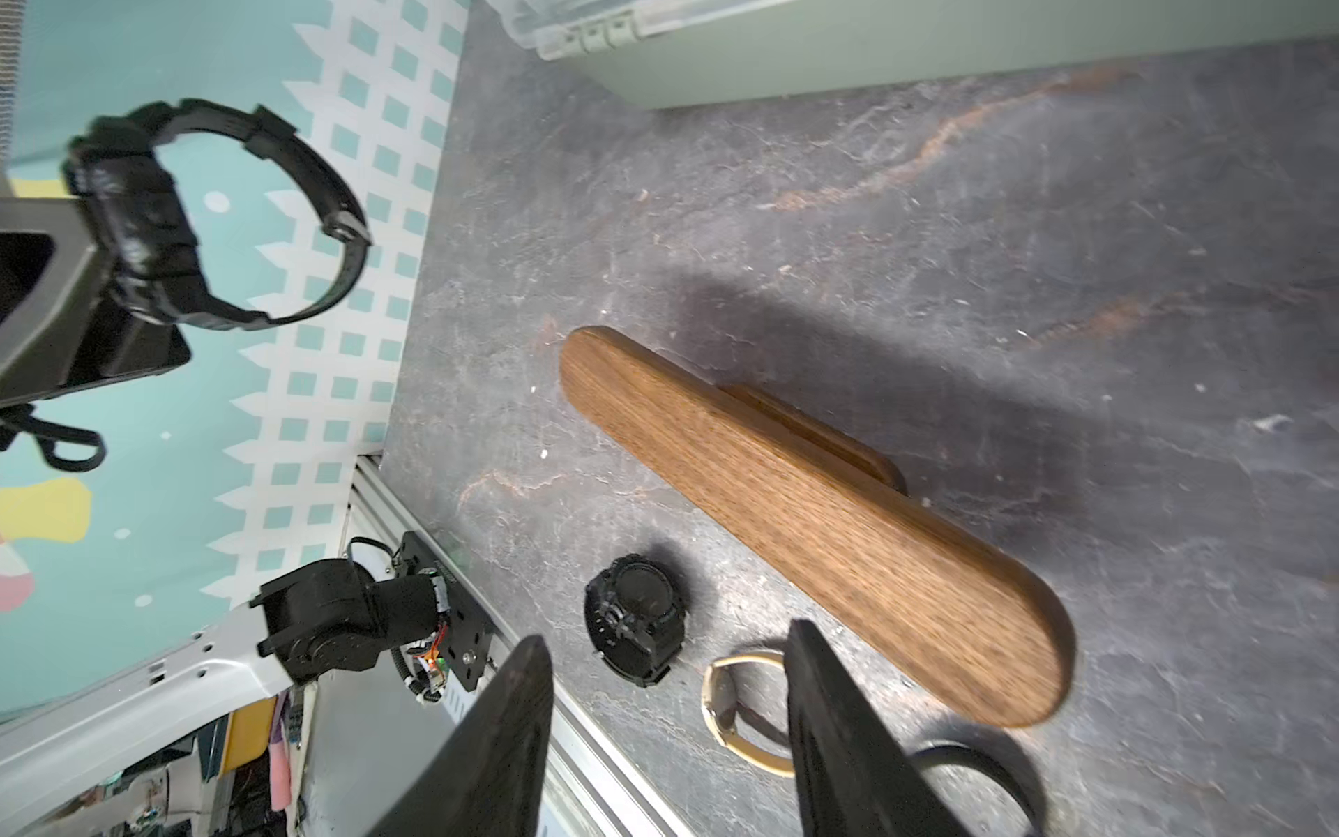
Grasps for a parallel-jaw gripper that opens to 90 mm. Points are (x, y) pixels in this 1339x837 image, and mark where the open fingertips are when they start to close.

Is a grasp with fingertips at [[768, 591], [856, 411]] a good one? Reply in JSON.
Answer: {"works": true}

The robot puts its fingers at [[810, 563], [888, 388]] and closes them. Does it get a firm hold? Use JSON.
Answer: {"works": false, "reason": "finger_hits_object"}

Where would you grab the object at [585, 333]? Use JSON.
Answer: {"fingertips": [[709, 529], [778, 382]]}

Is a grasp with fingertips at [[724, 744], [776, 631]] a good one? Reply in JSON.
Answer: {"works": true}

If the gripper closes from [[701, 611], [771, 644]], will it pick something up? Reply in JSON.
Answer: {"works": false, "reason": "slips"}

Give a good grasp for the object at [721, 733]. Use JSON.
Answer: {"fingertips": [[695, 670], [765, 707]]}

